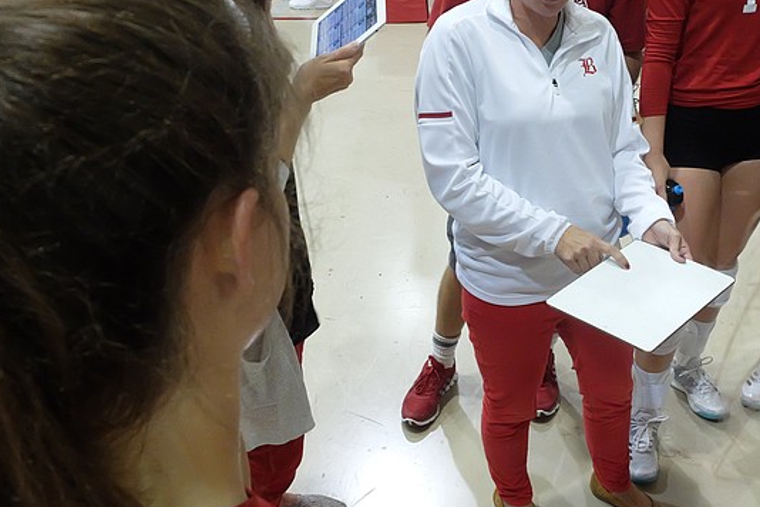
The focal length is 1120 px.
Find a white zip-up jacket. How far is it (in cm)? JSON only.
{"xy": [527, 144], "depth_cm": 223.7}
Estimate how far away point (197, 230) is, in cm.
125.6
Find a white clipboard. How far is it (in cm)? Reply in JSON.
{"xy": [641, 295], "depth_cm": 216.7}
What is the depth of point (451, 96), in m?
2.218
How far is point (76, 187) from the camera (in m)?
1.172
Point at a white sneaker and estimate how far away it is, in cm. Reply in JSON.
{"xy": [645, 446], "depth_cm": 276.8}
